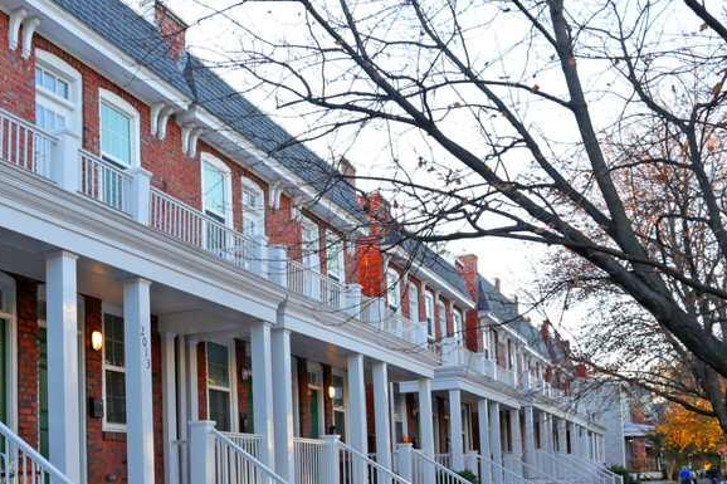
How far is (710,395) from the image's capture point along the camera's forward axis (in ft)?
74.8

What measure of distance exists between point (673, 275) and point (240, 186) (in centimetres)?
1113

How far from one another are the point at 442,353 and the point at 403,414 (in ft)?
8.61

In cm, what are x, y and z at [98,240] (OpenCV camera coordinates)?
(-265, -2, 1073)

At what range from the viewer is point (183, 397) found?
15.8m

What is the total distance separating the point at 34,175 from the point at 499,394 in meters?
22.8

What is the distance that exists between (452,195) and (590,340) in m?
16.6

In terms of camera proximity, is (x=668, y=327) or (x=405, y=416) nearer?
(x=668, y=327)

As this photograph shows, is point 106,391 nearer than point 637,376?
Yes

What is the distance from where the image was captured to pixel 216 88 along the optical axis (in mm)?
17176

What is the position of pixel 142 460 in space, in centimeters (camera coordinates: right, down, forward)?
(-226, 225, 1099)

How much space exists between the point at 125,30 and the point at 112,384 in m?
4.80

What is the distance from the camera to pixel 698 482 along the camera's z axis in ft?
230

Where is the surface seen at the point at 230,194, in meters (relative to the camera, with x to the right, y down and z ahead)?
(-2.22, -0.80, 18.12)

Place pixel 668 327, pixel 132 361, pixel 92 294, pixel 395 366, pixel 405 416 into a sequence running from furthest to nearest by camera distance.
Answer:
1. pixel 405 416
2. pixel 395 366
3. pixel 92 294
4. pixel 132 361
5. pixel 668 327

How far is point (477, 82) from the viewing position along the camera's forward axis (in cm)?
869

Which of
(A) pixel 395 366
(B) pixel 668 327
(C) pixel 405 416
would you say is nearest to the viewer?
(B) pixel 668 327

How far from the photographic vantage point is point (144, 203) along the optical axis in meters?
11.8

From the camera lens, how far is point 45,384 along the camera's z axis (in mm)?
12810

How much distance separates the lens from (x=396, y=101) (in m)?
8.44

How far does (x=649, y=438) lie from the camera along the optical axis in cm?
7913

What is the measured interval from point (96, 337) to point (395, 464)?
9373 millimetres
